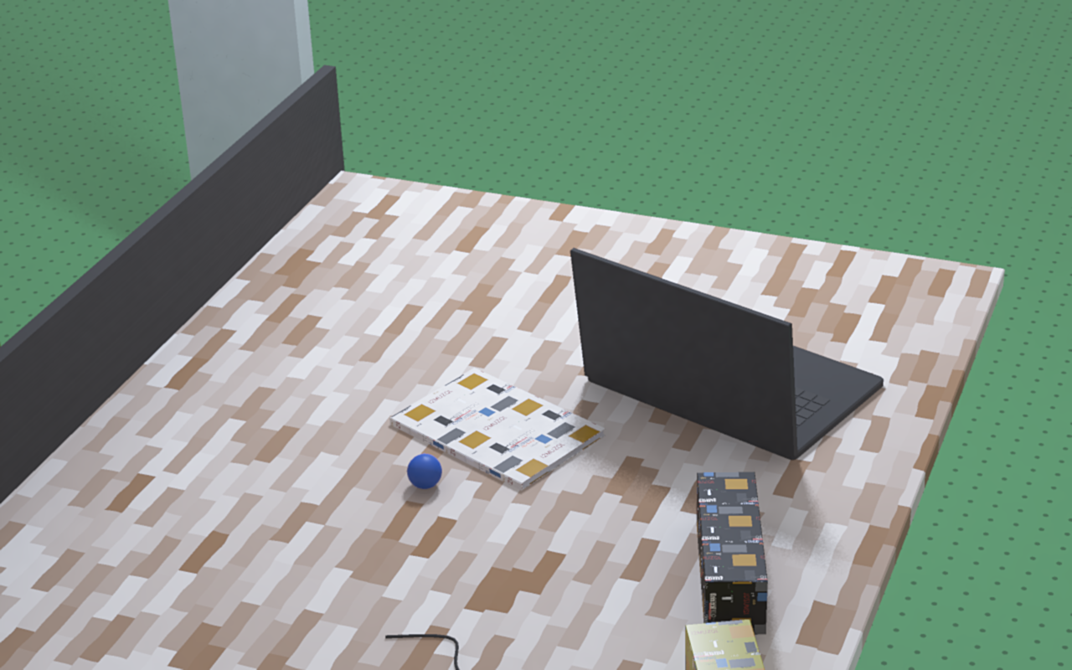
Operator: Has the ball near (424, 471) got more than 6.3 feet of space between it and the camera? Reply YES or NO.
Robot: YES.
Operator: what's the real distance the box near (731, 549) to the laptop near (709, 359)
(in feet)
Robot: Roughly 1.1 feet in a straight line.
Operator: quick q: the laptop near (709, 359) farther from cam than the spot at (140, 188)? Reply YES or NO.
Robot: NO.
Operator: Depth-wise, the box near (731, 549) or the spot at (950, 661): which comes first?
Robot: Should be the box near (731, 549).
Operator: Which sits further from the lens, the spot at (343, 222) or the book near (497, 428)?
Robot: Looks like the spot at (343, 222).
Operator: Report the depth value at the spot at (853, 378). (in feet)
Robot: Roughly 8.8 feet.
